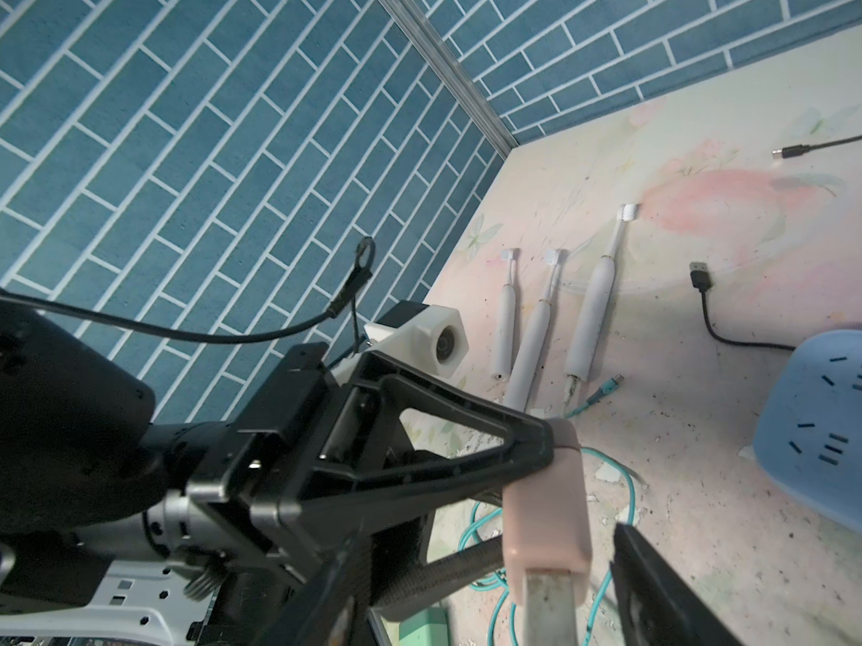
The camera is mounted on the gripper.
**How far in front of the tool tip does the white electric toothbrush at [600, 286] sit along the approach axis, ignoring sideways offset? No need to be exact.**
approximately 31 centimeters

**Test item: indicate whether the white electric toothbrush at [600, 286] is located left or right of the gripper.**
right

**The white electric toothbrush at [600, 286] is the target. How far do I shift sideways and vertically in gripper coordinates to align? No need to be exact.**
right 12 centimeters, down 4 centimeters

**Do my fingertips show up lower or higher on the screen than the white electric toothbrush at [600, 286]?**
lower

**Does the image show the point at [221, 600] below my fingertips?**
yes

